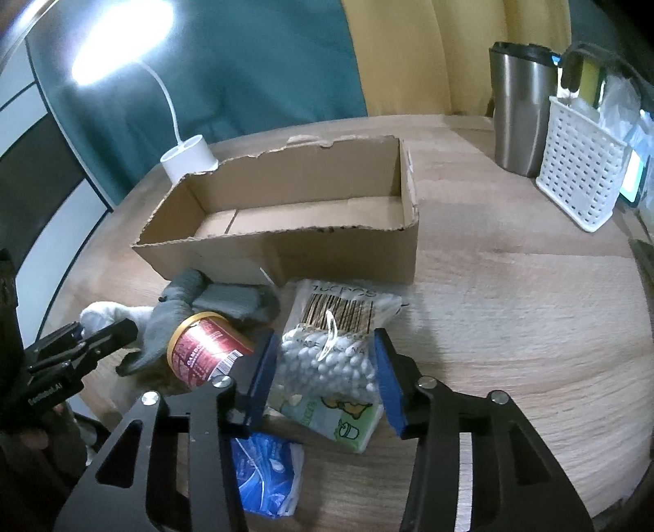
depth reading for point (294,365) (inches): 4.6
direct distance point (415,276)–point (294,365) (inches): 4.7
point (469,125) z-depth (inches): 13.2
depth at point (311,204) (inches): 10.5
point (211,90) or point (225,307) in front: point (225,307)
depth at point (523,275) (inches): 6.3
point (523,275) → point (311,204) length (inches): 8.7
